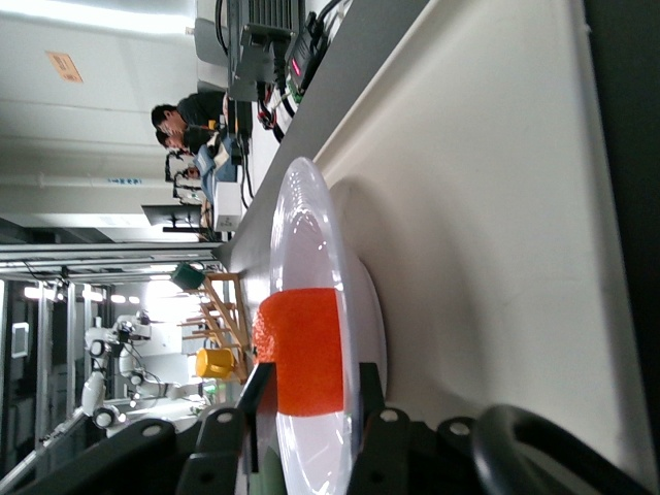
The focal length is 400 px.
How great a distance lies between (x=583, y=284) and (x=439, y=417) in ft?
0.281

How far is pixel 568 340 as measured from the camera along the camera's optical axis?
99 mm

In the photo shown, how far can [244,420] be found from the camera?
0.392 ft

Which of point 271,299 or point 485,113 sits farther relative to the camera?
point 271,299

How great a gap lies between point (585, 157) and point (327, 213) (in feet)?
0.324

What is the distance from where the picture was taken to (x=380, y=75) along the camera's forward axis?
0.182 m

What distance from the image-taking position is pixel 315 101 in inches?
13.46

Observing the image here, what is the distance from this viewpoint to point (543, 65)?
0.105 metres

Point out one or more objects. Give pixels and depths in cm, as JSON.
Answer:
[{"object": "orange", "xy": [298, 350], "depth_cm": 19.1}, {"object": "plate", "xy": [298, 222], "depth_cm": 26.8}]

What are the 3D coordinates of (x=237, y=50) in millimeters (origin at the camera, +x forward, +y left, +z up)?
(485, 117, 244)

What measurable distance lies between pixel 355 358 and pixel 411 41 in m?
0.125

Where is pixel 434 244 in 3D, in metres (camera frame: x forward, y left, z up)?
(0.158, -0.040, 0.002)

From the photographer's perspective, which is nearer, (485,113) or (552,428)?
(552,428)

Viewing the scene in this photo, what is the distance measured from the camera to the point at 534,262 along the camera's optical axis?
0.359 ft

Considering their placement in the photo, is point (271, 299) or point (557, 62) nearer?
point (557, 62)

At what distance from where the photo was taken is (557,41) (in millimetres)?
100

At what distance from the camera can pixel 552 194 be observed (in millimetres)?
103

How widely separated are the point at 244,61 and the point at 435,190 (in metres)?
0.389
